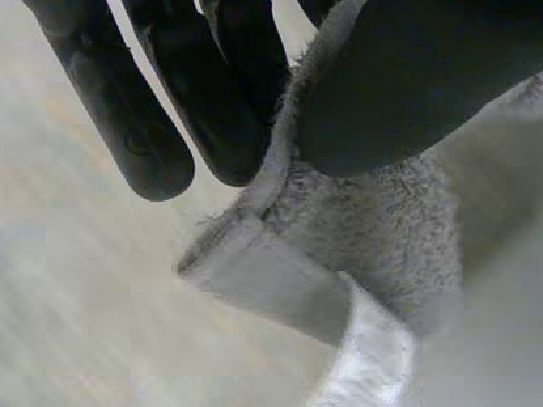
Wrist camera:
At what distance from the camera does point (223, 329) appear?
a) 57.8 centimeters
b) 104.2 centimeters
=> a
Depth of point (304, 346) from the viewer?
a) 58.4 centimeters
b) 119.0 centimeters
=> a
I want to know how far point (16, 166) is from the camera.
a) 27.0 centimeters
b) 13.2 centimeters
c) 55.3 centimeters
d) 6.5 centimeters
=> c
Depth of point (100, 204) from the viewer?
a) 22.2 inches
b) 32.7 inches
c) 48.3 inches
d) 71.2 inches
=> a
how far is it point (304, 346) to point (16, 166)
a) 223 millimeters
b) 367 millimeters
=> b
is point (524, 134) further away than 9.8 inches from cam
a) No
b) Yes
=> b
